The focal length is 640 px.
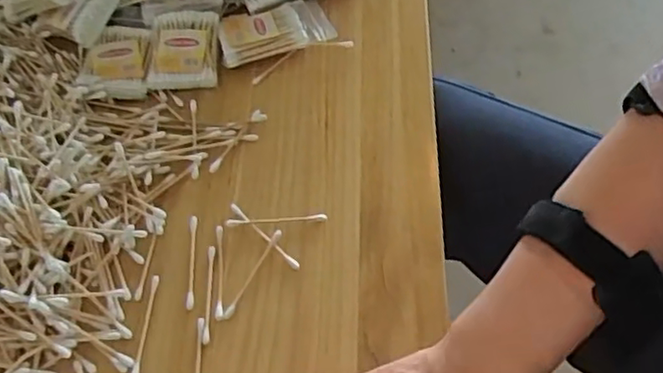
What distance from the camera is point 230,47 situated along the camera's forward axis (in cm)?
53.5

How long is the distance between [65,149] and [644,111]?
0.384 metres

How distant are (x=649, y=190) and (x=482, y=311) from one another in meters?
0.106

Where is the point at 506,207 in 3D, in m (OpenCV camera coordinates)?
(0.166, 0.020, 0.604)

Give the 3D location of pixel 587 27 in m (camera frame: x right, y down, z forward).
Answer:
(0.489, -0.305, 1.221)

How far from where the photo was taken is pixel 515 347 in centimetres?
33.4

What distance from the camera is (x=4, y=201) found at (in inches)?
17.05

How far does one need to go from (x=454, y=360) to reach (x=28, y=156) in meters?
0.329

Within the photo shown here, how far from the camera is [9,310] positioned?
0.411 m

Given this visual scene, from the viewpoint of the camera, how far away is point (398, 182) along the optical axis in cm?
48.6

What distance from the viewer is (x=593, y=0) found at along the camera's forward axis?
1.253m

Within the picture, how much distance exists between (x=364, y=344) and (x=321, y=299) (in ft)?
0.139

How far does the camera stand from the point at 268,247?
45.2 centimetres

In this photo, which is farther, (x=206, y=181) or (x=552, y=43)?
(x=552, y=43)

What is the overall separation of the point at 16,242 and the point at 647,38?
114.7cm

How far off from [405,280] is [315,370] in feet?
0.290

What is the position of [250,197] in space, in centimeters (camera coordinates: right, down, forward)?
(-6.0, 0.8, 47.6)

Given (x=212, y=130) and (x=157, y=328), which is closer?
(x=157, y=328)

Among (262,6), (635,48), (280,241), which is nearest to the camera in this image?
(280,241)

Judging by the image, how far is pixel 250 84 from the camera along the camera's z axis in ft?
1.772

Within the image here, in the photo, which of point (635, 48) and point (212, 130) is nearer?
point (212, 130)

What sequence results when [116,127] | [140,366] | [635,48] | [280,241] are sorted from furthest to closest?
1. [635,48]
2. [116,127]
3. [280,241]
4. [140,366]

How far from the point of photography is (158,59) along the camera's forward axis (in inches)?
20.81
